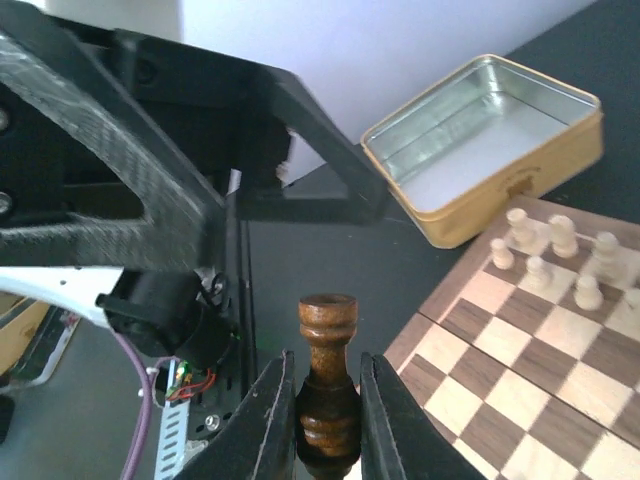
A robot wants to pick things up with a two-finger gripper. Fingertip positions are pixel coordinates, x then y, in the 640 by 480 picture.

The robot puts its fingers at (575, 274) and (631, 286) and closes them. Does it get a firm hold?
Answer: No

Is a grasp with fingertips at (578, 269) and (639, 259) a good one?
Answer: Yes

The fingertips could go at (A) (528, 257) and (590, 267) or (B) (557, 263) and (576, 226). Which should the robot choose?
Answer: B

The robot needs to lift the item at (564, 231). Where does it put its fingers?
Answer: [[541, 246], [590, 242]]

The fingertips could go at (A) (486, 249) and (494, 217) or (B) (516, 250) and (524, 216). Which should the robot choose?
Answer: B

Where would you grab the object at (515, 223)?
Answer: [[504, 245], [538, 216]]

